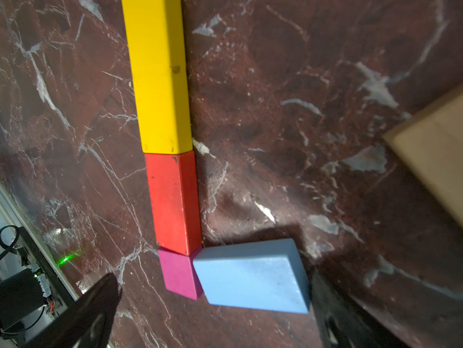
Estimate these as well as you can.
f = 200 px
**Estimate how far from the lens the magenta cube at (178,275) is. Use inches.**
The camera is 5 inches from the magenta cube at (178,275).

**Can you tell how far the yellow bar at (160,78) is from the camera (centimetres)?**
10 centimetres or so.

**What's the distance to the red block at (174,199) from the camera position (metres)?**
About 0.12 metres from the camera.

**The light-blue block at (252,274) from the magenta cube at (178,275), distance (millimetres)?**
56 millimetres

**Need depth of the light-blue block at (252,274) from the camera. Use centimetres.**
10 centimetres, roughly.

